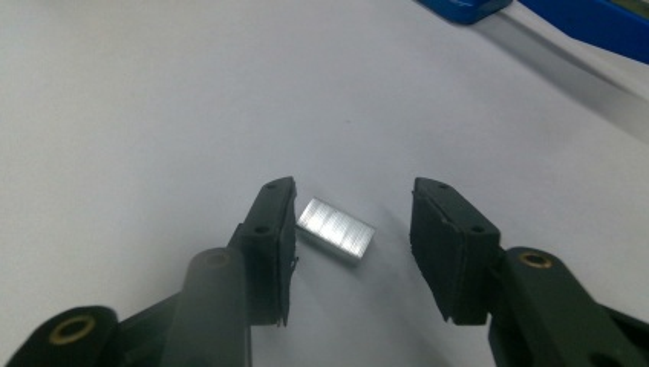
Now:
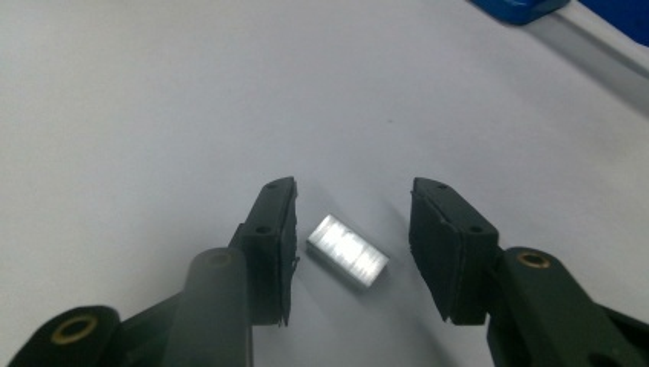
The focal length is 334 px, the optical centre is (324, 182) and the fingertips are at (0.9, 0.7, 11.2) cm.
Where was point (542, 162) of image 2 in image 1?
[495, 154]
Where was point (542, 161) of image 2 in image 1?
[495, 152]
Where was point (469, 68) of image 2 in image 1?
[423, 67]
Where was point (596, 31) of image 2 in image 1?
[536, 28]
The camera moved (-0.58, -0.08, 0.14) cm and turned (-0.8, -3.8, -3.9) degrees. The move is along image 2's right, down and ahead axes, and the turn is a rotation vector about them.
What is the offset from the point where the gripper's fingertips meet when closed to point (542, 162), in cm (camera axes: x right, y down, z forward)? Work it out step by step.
In image 1: (495, 154)
Lens distortion: small, but the point shifts too little to triangulate reliably
Depth ≈ 12.8 cm
Right of the camera = (x − centre x) × depth / focal length = (542 − 324) × 12.8 / 334 = 8.4 cm
Down from the camera = (y − centre y) × depth / focal length = (162 − 182) × 12.8 / 334 = -0.8 cm
From the fingertips = (right, down, depth) − fingertips = (8.4, -0.8, 12.8) − (0.9, 0.7, 11.2) = (7.5, -1.5, 1.6) cm
Is that point where the fingertips would close? no
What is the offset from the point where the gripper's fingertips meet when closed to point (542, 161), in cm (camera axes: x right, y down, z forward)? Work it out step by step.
In image 1: (495, 152)
Lens distortion: small, but the point shifts too little to triangulate reliably
Depth ≈ 12.9 cm
Right of the camera = (x − centre x) × depth / focal length = (542 − 324) × 12.9 / 334 = 8.4 cm
Down from the camera = (y − centre y) × depth / focal length = (161 − 182) × 12.9 / 334 = -0.8 cm
From the fingertips = (right, down, depth) − fingertips = (8.4, -0.8, 12.9) − (0.9, 0.7, 11.2) = (7.5, -1.5, 1.7) cm
Is that point where the fingertips would close? no
